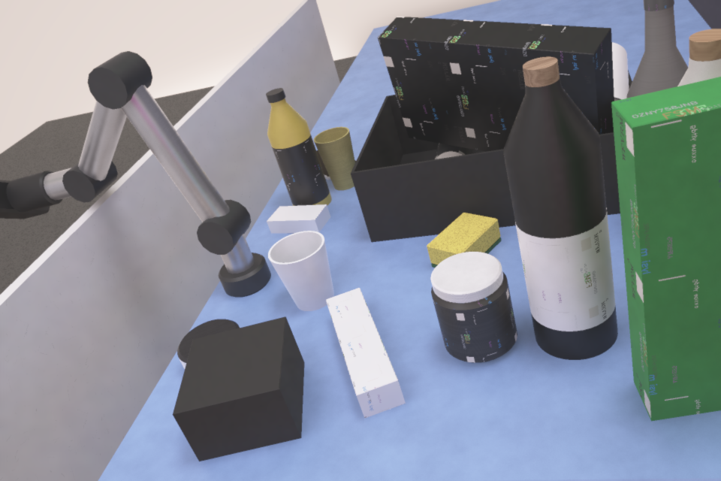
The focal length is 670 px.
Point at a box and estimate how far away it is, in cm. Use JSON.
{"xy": [242, 390], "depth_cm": 69.3}
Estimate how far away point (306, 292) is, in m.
0.89
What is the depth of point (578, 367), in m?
0.70
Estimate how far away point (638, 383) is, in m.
0.64
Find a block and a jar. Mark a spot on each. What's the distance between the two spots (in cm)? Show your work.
Block: at (298, 219), depth: about 110.1 cm
Jar: at (474, 307), depth: about 69.7 cm
Gap in the image plane: about 24.4 cm
Depth gap = 110.1 - 69.7 = 40.4 cm
Distance = sqrt(gap in the image plane^2 + depth gap^2) = sqrt(24.4^2 + 40.4^2) = 47.2 cm
